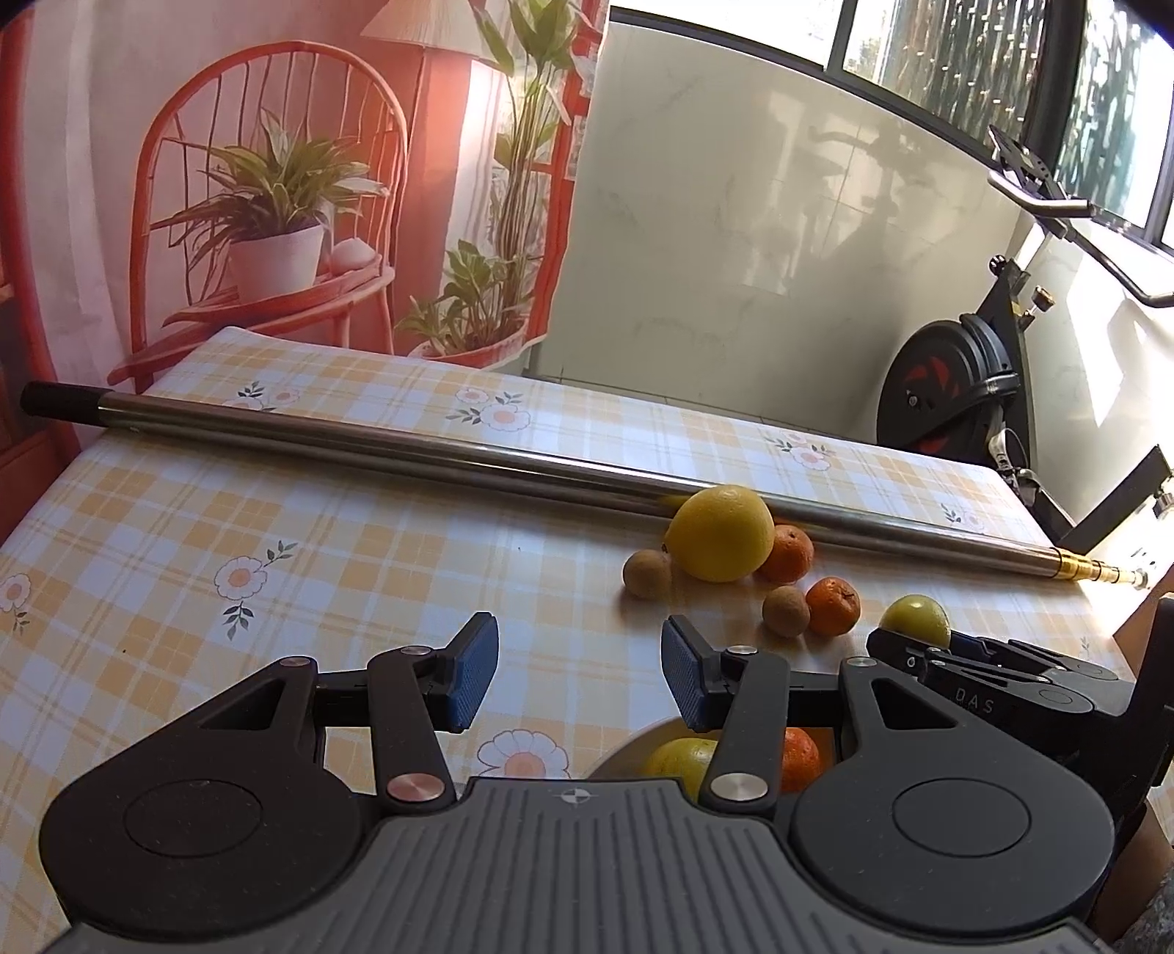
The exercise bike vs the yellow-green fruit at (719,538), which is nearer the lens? yellow-green fruit
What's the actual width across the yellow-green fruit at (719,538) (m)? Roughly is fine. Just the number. 0.06
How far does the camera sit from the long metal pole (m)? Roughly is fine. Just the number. 0.33
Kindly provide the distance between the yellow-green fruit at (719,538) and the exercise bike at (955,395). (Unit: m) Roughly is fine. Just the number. 1.12
